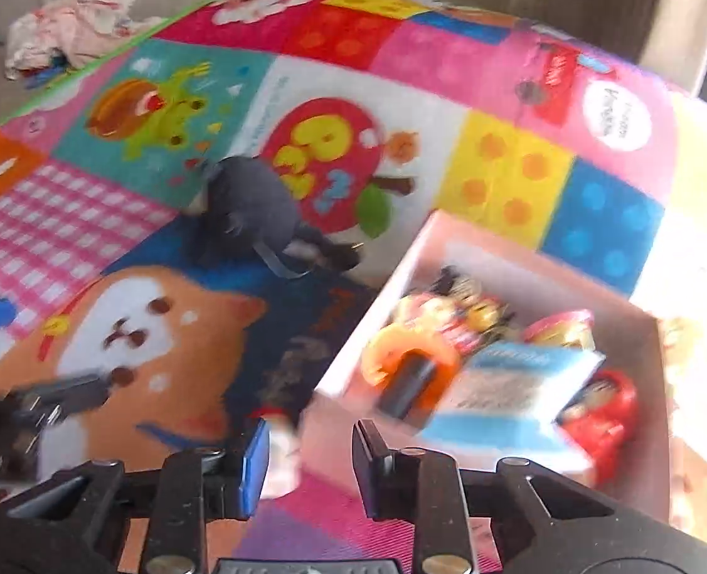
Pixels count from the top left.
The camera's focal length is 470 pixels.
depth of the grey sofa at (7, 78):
34.8 inches
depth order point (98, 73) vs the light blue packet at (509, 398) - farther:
point (98, 73)
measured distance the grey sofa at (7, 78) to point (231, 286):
43.8 inches
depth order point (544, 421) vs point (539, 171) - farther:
point (539, 171)
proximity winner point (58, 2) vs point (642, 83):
point (642, 83)
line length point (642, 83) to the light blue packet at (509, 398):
16.0 inches
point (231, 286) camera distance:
13.4 inches
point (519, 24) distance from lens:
19.6 inches
